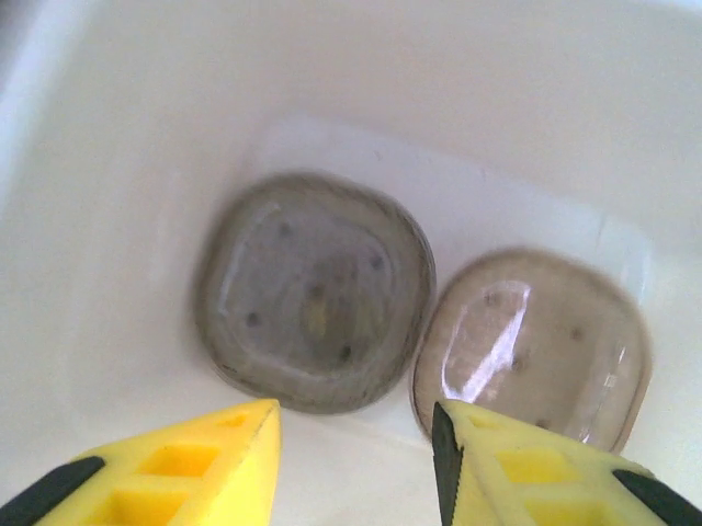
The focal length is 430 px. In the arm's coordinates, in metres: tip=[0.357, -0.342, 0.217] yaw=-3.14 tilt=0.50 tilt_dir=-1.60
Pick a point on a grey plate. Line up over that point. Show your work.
Grey plate: pixel (315, 290)
Spot straight below the gripper: (349, 331)
Error right in the picture ≈ -0.022 m
Error up in the picture ≈ 0.027 m
Picture right, in the arm's axes = (cos(yaw), sin(yaw)) = (cos(-3.14), sin(-3.14)) = (-1.000, -0.002)
Picture up, in the arm's axes = (-sin(yaw), cos(yaw)) = (0.002, -1.000)
Move = error right * picture right + error up * picture up = -0.022 * (-1.000, -0.002) + 0.027 * (0.002, -1.000) = (0.022, -0.027) m
Target = tip + move = (0.357, -0.342) + (0.022, -0.027) = (0.379, -0.369) m
Length of the move = sqrt(0.022^2 + (-0.027)^2) = 0.035 m
Lined up before the move (within 0.02 m)? 0.035 >= 0.02, so no
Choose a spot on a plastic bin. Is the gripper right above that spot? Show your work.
Plastic bin: pixel (456, 130)
Spot straight below the gripper: (349, 331)
Error right in the picture ≈ 0.073 m
Error up in the picture ≈ 0.132 m
Picture right, in the arm's axes = (cos(yaw), sin(yaw)) = (cos(-3.14), sin(-3.14)) = (-1.000, -0.002)
Picture up, in the arm's axes = (-sin(yaw), cos(yaw)) = (0.002, -1.000)
Move = error right * picture right + error up * picture up = 0.073 * (-1.000, -0.002) + 0.132 * (0.002, -1.000) = (-0.073, -0.132) m
Target = tip + move = (0.357, -0.342) + (-0.073, -0.132) = (0.284, -0.474) m
Length of the move = sqrt((-0.073)^2 + (-0.132)^2) = 0.151 m
Lined up (within 0.02 m)? 0.151 >= 0.02, so no
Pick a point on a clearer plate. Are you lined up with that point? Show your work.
Clearer plate: pixel (534, 340)
Spot straight below the gripper: (349, 331)
Error right in the picture ≈ 0.126 m
Error up in the picture ≈ -0.009 m
Picture right, in the arm's axes = (cos(yaw), sin(yaw)) = (cos(-3.14), sin(-3.14)) = (-1.000, -0.002)
Picture up, in the arm's axes = (-sin(yaw), cos(yaw)) = (0.002, -1.000)
Move = error right * picture right + error up * picture up = 0.126 * (-1.000, -0.002) + (-0.009) * (0.002, -1.000) = (-0.126, 0.009) m
Target = tip + move = (0.357, -0.342) + (-0.126, 0.009) = (0.231, -0.333) m
Length of the move = sqrt((-0.126)^2 + 0.009^2) = 0.126 m
Lined up (within 0.02 m)? 0.126 >= 0.02, so no
